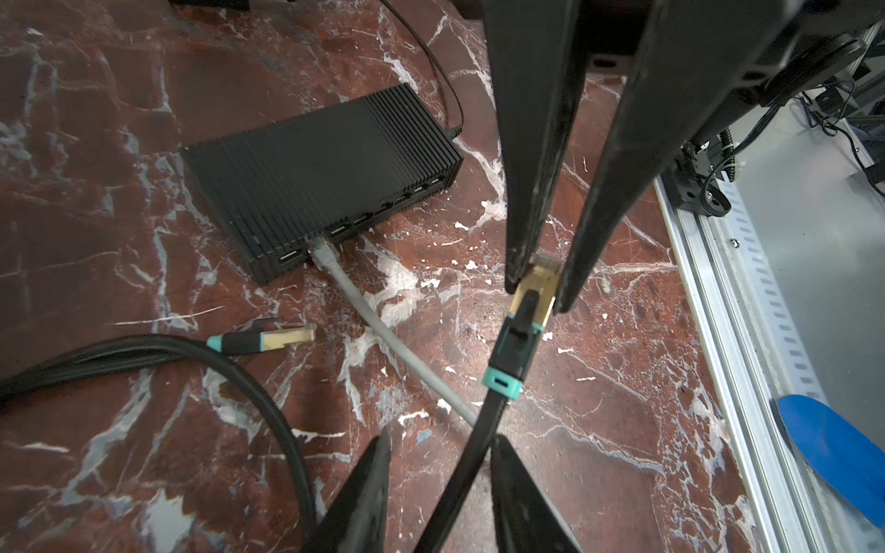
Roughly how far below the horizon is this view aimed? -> 61 deg.
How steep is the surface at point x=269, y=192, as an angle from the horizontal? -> 1 deg.
